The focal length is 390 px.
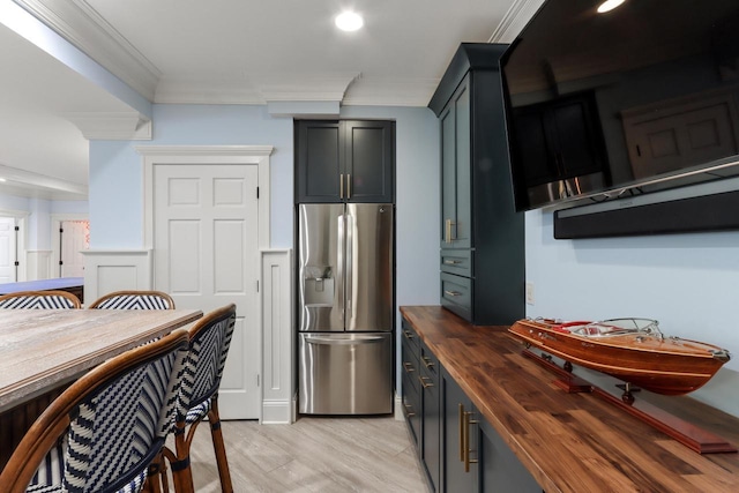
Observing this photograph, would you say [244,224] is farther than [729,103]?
Yes

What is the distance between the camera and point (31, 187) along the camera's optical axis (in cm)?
677

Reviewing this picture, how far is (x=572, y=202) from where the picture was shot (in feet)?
4.96

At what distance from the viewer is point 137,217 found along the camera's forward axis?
2887mm

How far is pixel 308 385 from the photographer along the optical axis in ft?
9.49

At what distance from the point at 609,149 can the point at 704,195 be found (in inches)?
10.5

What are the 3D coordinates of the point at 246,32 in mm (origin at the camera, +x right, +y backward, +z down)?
(-692, -2188, -1202)

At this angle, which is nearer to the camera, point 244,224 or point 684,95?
point 684,95

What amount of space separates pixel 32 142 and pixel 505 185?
4609 millimetres

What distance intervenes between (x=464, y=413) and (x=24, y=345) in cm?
138

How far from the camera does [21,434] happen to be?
124 centimetres

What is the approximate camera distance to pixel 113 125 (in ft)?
9.23

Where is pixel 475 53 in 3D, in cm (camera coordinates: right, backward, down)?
(55, -203, -101)

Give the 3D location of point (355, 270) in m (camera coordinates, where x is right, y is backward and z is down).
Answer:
(-0.11, -2.88, 0.18)

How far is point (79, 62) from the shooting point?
2148mm

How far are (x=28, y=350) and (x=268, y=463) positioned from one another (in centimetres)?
156

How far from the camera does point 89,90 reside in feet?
7.85

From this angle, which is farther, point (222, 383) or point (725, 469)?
point (222, 383)

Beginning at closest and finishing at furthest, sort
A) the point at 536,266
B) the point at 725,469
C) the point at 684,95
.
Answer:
the point at 725,469
the point at 684,95
the point at 536,266

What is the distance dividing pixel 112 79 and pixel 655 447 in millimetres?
3122

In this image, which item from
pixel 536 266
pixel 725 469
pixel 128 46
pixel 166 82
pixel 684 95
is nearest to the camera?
pixel 725 469

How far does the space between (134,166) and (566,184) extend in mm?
2896

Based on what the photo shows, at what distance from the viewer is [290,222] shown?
2898 millimetres
